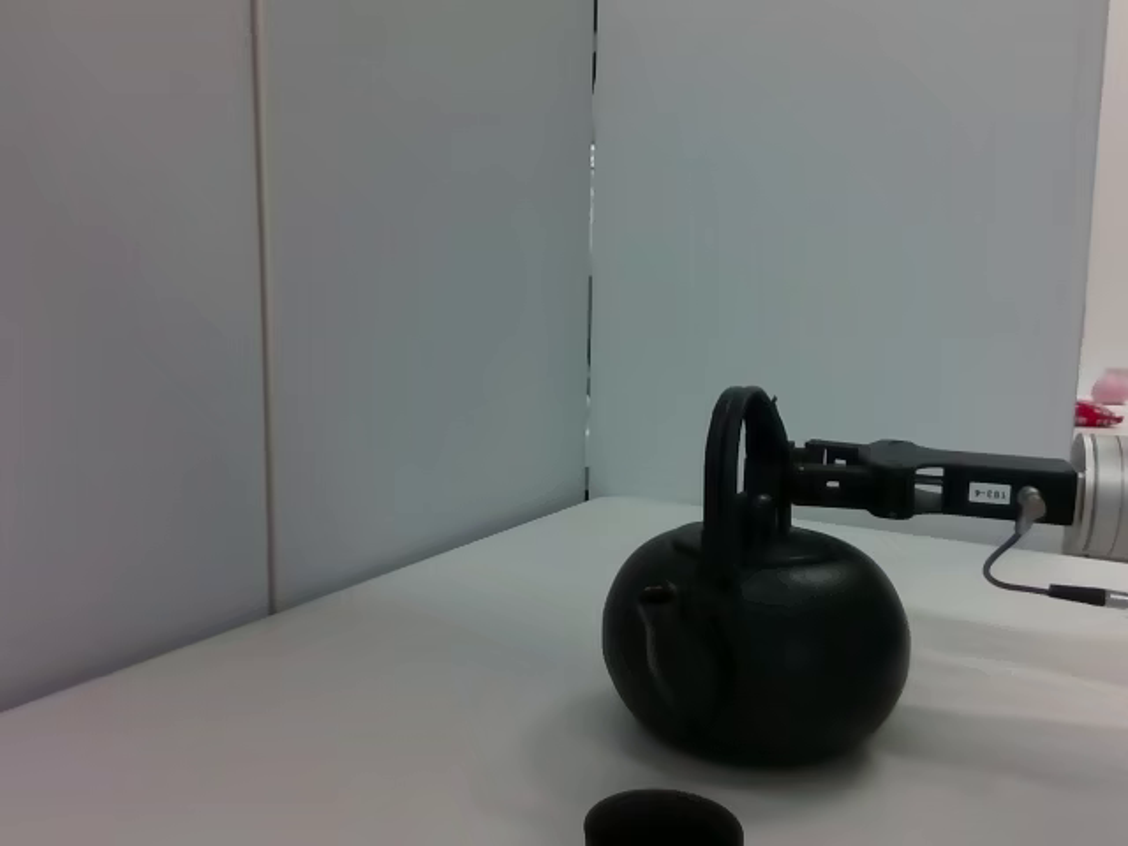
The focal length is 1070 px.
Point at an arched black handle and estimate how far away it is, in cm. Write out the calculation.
Position in the image: (753, 519)
Edges: (745, 544), (751, 387)
Apparent span = √((751 - 745)² + (544 - 387)²) = 157 px
Real span ≈ 6.8 cm
Distance from the camera = focal length · real span / apparent span = 1070 · 6.8 / 157 = 46.3 cm
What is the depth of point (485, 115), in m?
0.811
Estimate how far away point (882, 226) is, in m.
0.868
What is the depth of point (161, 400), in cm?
57.1
